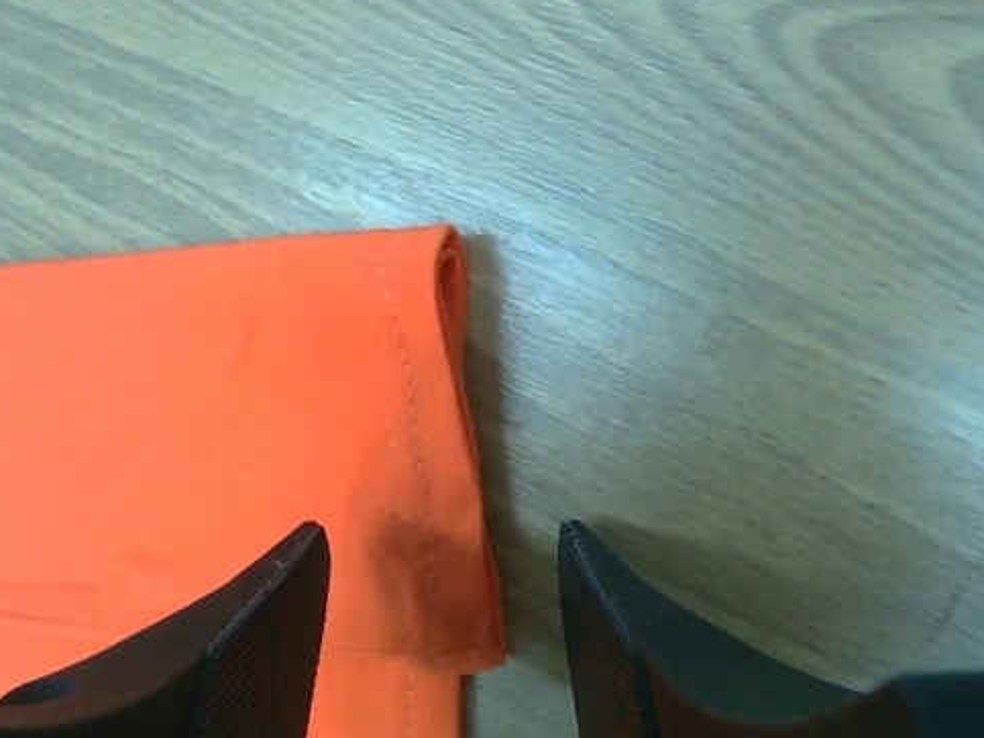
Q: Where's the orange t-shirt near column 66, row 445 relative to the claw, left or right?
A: left
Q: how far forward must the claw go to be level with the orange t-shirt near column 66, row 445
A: 4.6 centimeters
